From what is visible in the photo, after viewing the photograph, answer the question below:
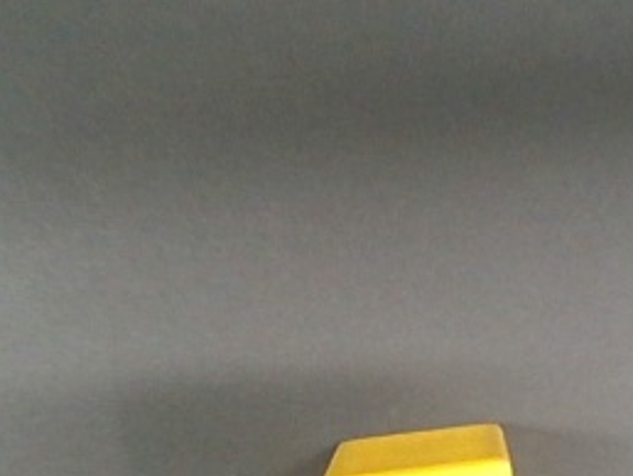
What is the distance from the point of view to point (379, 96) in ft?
0.950

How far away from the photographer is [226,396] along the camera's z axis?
11.65 inches

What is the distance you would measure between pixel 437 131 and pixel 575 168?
42 mm

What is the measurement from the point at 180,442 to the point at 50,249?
0.072 meters

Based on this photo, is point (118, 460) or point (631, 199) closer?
point (631, 199)

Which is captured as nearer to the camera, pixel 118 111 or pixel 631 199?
pixel 631 199

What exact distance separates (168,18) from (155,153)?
0.039 meters

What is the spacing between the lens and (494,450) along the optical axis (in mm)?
250

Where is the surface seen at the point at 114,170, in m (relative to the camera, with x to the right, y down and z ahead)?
(-0.060, -0.019, 0.300)

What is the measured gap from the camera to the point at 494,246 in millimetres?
285

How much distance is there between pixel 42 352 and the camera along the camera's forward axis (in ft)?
0.995

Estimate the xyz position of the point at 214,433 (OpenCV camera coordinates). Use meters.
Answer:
(-0.032, 0.061, 0.296)

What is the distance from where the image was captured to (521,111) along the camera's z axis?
0.284m

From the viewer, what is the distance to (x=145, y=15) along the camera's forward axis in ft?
0.980

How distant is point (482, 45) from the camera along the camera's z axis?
28.6 cm

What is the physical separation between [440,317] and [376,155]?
52 millimetres

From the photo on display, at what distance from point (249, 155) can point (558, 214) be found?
94 millimetres

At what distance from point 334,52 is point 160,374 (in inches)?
4.37

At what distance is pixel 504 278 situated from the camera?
0.285m

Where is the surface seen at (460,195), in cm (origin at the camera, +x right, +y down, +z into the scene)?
(4.3, -1.3, 28.7)
